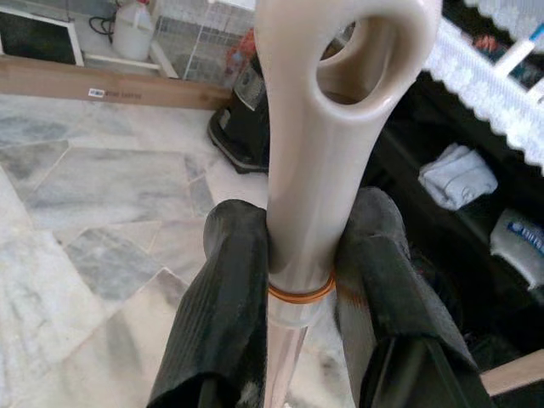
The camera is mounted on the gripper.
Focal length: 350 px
At what distance from the camera does the surface at (x=50, y=192) appear?
Answer:
approx. 935 mm
Out of the surface at (x=499, y=262) and the broom handle @ (x=315, y=144), which is closer in?
Answer:
the broom handle @ (x=315, y=144)
distance camera the surface at (x=369, y=97)
Answer:
approx. 65 mm
Estimate the camera's range to the surface at (x=123, y=354).
Answer:
approx. 773 mm
What's the straight distance from the broom handle @ (x=315, y=144) over to the surface at (x=499, y=262)?
Answer:
approx. 1061 mm
How far is the surface at (x=106, y=250) from me, looking through this camera?
Answer:
approx. 907 mm
From the surface at (x=394, y=90), how far is the surface at (x=369, y=97)?
Answer:
approx. 6 mm
